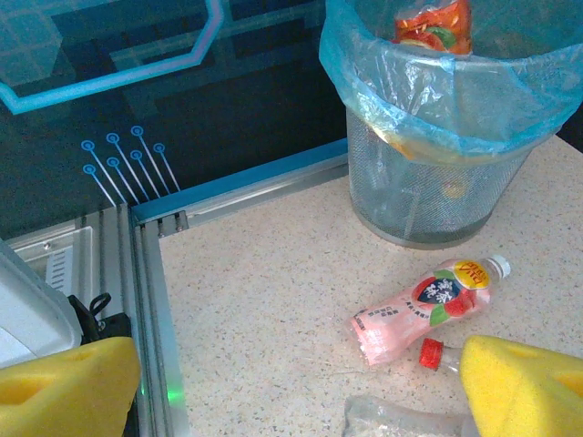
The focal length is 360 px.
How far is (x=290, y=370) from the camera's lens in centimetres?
41.4

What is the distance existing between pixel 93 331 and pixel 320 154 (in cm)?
47.2

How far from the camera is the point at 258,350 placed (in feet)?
1.42

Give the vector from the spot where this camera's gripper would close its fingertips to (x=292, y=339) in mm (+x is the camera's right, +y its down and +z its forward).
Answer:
(-1, 109, 344)

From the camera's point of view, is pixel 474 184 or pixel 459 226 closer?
pixel 474 184

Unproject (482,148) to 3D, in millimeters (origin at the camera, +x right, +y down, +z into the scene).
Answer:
(162, -63, 303)

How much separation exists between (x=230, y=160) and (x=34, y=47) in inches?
12.11

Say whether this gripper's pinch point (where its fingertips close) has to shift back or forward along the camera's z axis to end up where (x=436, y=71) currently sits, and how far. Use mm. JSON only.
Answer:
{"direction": "forward", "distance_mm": 178}

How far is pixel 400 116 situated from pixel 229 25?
294 mm

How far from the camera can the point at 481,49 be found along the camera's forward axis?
45.7 cm

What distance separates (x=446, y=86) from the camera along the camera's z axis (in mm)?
275

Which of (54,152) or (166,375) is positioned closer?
(166,375)

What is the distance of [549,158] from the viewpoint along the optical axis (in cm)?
58.8

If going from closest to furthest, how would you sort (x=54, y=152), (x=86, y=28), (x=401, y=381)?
1. (x=401, y=381)
2. (x=86, y=28)
3. (x=54, y=152)

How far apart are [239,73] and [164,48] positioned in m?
0.11

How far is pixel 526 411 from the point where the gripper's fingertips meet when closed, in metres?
0.05

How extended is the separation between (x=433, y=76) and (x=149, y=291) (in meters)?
0.45

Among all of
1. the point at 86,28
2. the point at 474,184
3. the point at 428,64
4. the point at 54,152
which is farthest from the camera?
the point at 54,152

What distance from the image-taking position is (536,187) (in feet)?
1.81

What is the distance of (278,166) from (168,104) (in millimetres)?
220

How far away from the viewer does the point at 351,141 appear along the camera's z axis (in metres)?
0.45

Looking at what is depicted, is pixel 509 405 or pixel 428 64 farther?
pixel 428 64

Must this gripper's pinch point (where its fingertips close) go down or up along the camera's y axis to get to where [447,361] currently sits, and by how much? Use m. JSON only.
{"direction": "down", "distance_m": 0.111}

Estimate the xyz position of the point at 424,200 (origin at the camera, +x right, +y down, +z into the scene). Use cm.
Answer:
(14.7, -2.4, 39.7)

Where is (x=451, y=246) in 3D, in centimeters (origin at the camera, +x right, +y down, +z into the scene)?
(21.3, 3.2, 47.8)

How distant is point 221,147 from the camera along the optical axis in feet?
1.99

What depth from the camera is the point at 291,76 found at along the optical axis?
557 mm
